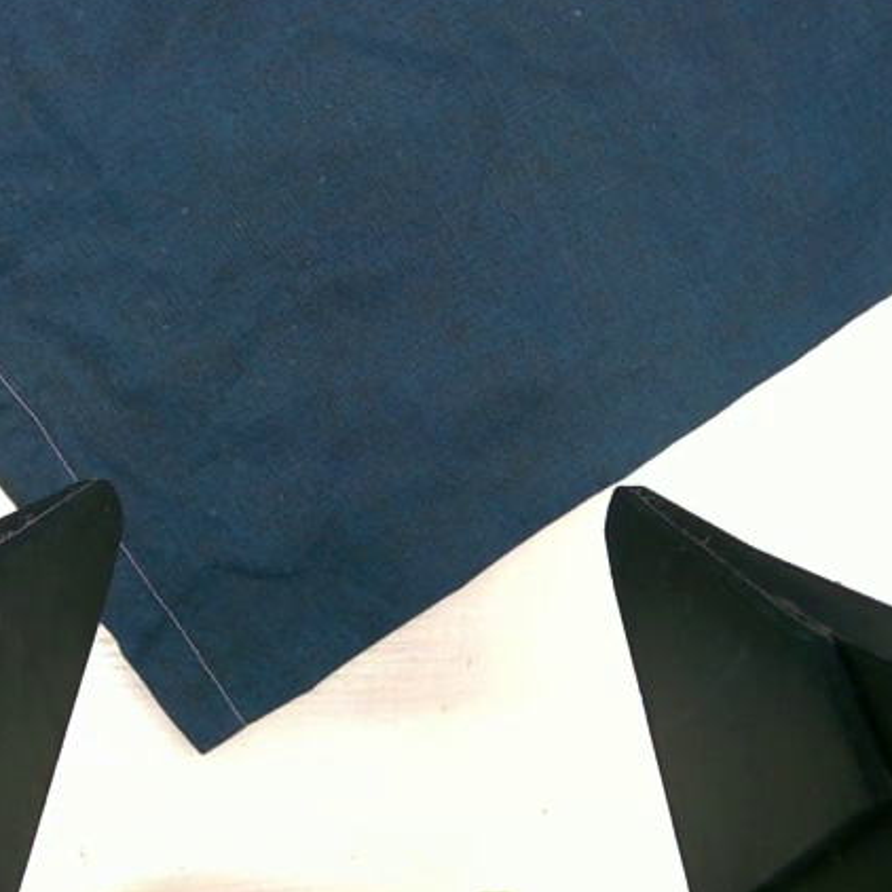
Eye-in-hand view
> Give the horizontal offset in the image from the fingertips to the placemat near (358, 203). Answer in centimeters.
left: 0.7 centimeters
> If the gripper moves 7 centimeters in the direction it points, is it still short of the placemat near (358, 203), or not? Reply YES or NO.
YES
